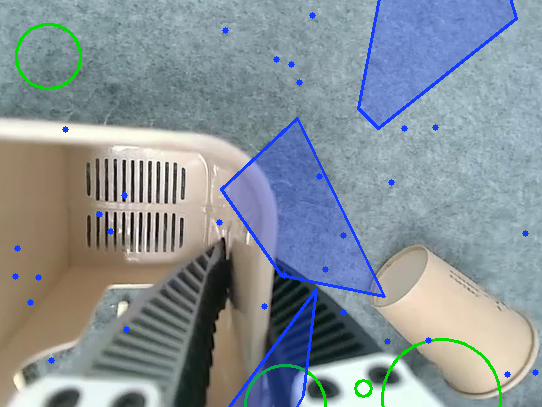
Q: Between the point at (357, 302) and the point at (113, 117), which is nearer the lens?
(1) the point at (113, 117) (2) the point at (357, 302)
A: 1
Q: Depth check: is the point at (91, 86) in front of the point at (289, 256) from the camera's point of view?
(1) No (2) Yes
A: 2
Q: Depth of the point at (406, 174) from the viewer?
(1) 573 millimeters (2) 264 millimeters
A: 2
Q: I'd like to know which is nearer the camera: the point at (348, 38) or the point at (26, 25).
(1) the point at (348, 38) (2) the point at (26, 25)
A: 2
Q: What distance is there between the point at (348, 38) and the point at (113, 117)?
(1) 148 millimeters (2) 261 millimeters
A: 1
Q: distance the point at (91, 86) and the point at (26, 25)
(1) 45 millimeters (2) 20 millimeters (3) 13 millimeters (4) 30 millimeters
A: 1
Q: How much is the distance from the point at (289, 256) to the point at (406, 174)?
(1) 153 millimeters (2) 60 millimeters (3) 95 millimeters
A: 3
